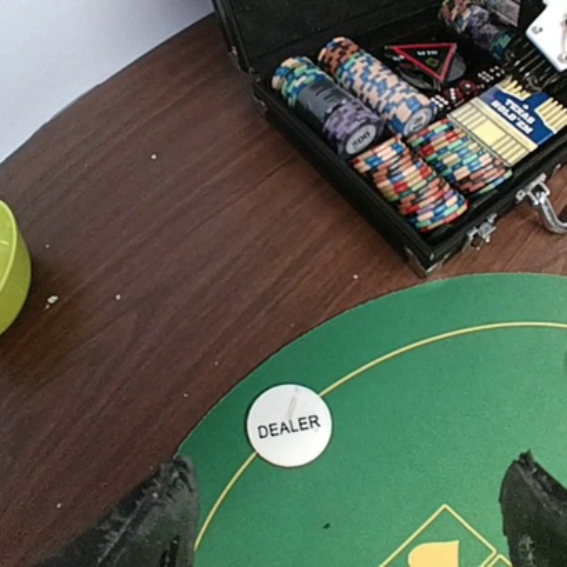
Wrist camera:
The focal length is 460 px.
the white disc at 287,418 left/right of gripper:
Left.
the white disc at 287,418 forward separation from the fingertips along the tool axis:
0.12 metres.
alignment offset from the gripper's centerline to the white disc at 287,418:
Left 0.04 metres, then down 0.10 metres.
